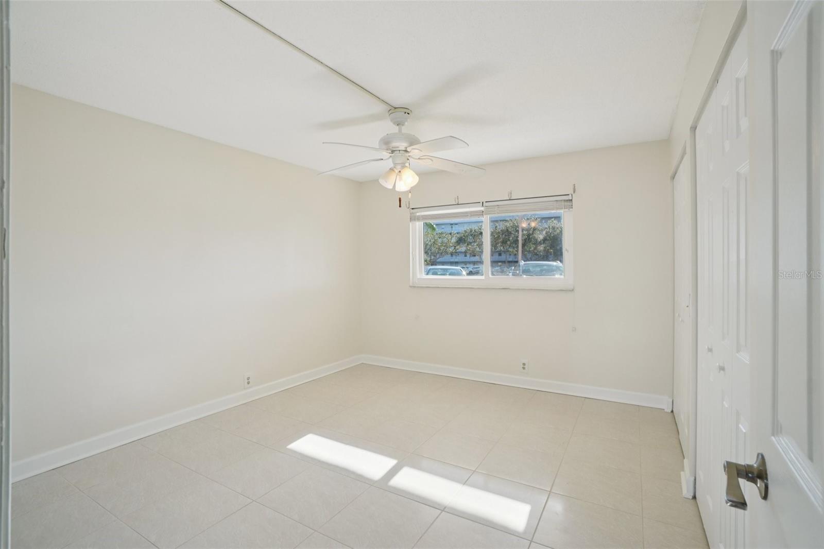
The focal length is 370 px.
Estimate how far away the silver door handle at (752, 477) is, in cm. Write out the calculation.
Opposite edges: (762, 453), (728, 506)
True size ≈ 9.8 cm
Size in pixels = √((762 - 728)² + (506 - 453)²) = 63 px
Distance = focal length · true size / size in pixels = 370 · 9.8 / 63 = 57.6 cm
